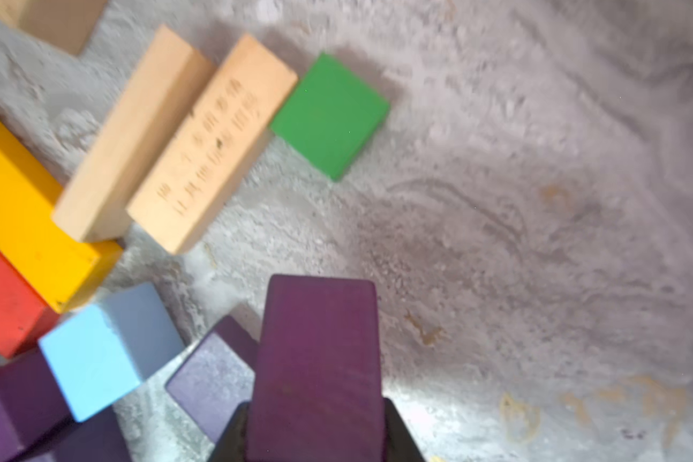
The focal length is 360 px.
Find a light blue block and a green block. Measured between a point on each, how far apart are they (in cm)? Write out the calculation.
Light blue block: pixel (106, 349), depth: about 12.0 cm
Green block: pixel (328, 119), depth: about 12.1 cm
Gap across the image: about 10.3 cm
Depth gap = 12.1 - 12.0 = 0.1 cm
Total distance = sqrt(gap across the image^2 + depth gap^2) = sqrt(10.3^2 + 0.1^2) = 10.3 cm
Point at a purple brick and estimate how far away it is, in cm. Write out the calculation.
Pixel: (317, 401)
Edge pixels: (256, 370), (381, 378)
Size in the image = sqrt((381 - 256)^2 + (378 - 370)^2) = 125 px
True size: about 2.9 cm
Depth = focal length * true size / size in the image = 360 * 2.9 / 125 = 8.4 cm
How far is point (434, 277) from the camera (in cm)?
13.1
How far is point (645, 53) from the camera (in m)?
0.118
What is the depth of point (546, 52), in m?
0.123
